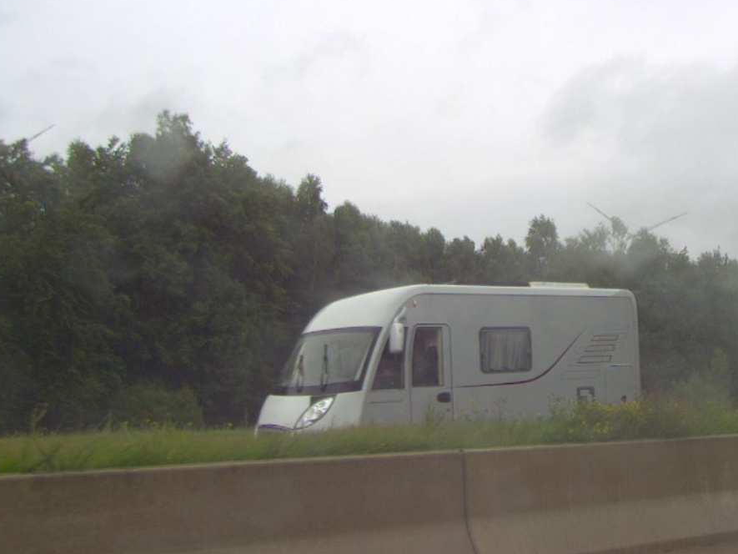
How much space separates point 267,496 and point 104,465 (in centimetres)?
94

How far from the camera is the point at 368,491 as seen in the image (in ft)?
17.0

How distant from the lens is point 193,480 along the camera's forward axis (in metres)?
4.64

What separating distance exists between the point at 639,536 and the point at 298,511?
8.97ft

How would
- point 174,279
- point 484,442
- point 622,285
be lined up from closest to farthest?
point 484,442, point 622,285, point 174,279

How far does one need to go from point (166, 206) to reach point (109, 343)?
28.6 feet

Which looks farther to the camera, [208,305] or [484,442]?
[208,305]

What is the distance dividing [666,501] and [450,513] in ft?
6.85

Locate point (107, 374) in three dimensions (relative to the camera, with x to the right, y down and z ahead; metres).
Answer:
(-14.53, 5.23, 46.33)

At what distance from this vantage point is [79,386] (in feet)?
135

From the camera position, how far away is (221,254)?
52331 mm

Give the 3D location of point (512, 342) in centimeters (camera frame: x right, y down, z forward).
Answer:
(198, 86, 1119)

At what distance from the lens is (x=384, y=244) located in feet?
262

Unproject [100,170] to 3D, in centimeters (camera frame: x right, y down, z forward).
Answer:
(-1677, -632, 5323)

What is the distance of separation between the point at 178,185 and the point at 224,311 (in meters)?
7.92

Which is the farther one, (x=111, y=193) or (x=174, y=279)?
(x=111, y=193)

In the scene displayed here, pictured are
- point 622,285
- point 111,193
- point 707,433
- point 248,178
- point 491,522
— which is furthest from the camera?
point 248,178

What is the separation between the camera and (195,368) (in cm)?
5101

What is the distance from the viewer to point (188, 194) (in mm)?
51315

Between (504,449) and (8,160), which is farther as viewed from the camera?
(8,160)

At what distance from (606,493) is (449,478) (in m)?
1.47

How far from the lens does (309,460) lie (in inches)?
198

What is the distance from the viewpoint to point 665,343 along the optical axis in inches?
507
